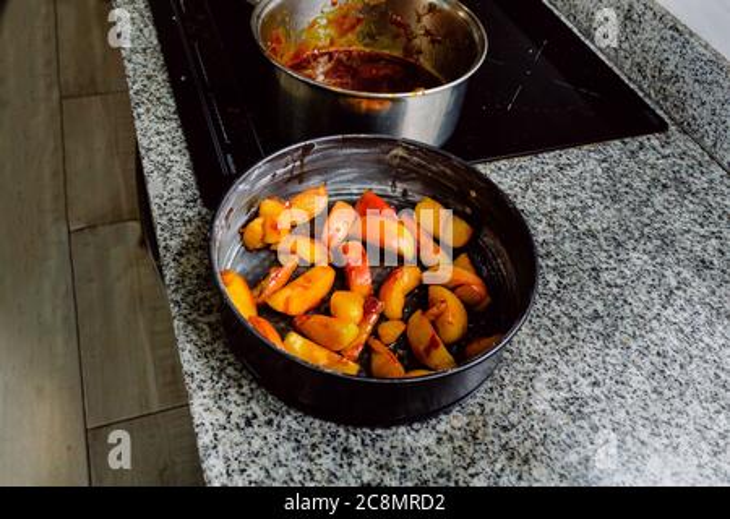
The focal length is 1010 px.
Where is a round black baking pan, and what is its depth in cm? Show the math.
Pixel: (403, 192)
Edge pixels: (218, 286), (536, 253)
Apparent span = √((536 - 218)² + (286 - 253)²) = 320 px
Physical span ≈ 24.7 cm
Distance from the camera = focal length × physical span / apparent span = 1010 × 24.7 / 320 = 78.0 cm
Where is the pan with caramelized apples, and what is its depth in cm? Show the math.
Pixel: (370, 276)
Edge pixels: (211, 253), (532, 299)
Apparent span = √((532 - 211)² + (299 - 253)²) = 324 px
Physical span ≈ 25.0 cm
Distance from the camera = focal length × physical span / apparent span = 1010 × 25.0 / 324 = 77.9 cm
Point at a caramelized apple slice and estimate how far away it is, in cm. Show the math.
Pixel: (318, 354)
Edge pixels: (284, 339), (357, 372)
Apparent span = √((357 - 284)² + (372 - 339)²) = 80 px
Physical span ≈ 5.7 cm
Distance from the camera = focal length × physical span / apparent span = 1010 × 5.7 / 80 = 72.0 cm
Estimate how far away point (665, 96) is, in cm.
98.4
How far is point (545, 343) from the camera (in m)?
0.77
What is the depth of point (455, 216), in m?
0.82
